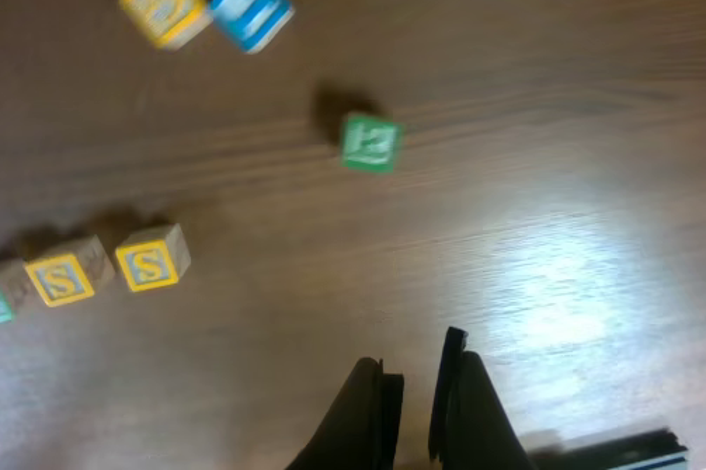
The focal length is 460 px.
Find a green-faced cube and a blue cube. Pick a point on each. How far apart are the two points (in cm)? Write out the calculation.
Green-faced cube: pixel (372, 135), depth ≈ 26.5 cm
Blue cube: pixel (250, 6), depth ≈ 23.4 cm
Offset across the image ≈ 8.7 cm
Depth offset = 26.5 - 23.4 = 3.1 cm
Straight-line distance = sqrt(offset across the image^2 + depth offset^2) = sqrt(8.7^2 + 3.1^2) = 9.2 cm
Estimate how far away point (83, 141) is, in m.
0.274
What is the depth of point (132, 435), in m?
0.352
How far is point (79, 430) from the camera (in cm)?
34.3
